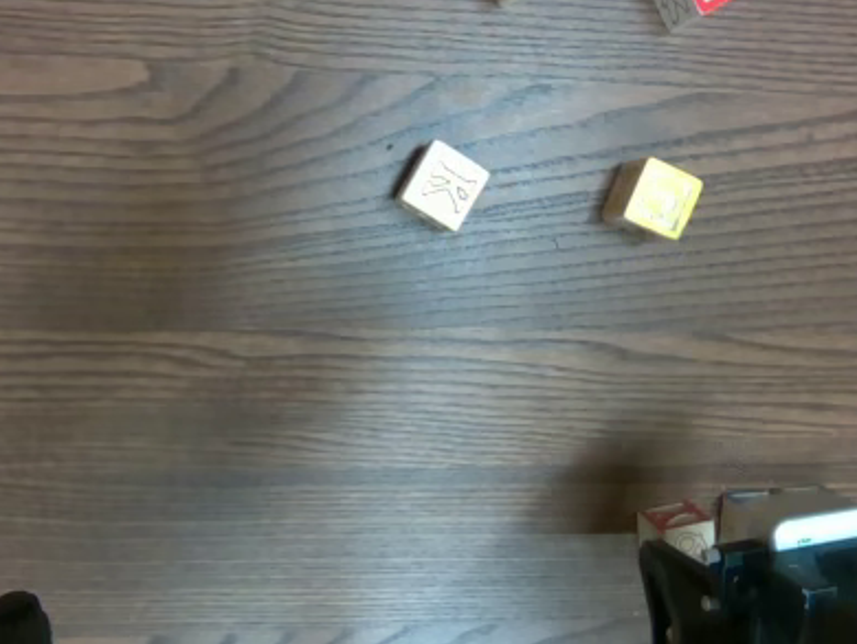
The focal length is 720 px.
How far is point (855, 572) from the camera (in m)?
0.248
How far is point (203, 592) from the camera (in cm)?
37.2
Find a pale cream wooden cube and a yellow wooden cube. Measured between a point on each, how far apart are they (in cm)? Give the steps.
Pale cream wooden cube: at (447, 181), depth ≈ 31.5 cm
Yellow wooden cube: at (653, 201), depth ≈ 32.7 cm
Gap across the image ≈ 9.5 cm
Depth gap = 32.7 − 31.5 = 1.2 cm
Total distance = √(gap across the image² + depth gap²) = √(9.5² + 1.2²) = 9.6 cm
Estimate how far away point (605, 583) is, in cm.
40.0
